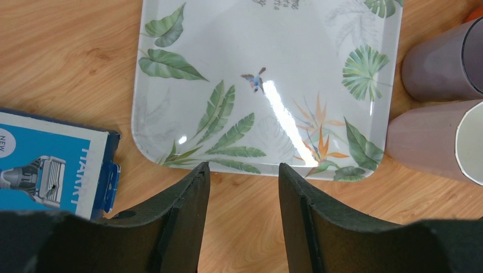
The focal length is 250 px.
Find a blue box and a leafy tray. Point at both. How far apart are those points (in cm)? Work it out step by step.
Blue box: pixel (40, 165), depth ~ 23.4 cm
Leafy tray: pixel (296, 51), depth ~ 30.1 cm
Offset in the image plane ~ 29.2 cm
Depth offset = 30.1 - 23.4 = 6.7 cm
Straight-line distance = sqrt(offset in the image plane**2 + depth offset**2) = sqrt(29.2**2 + 6.7**2) = 30.0 cm
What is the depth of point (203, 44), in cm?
28.1
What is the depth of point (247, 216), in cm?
30.5
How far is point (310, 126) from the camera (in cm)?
31.0
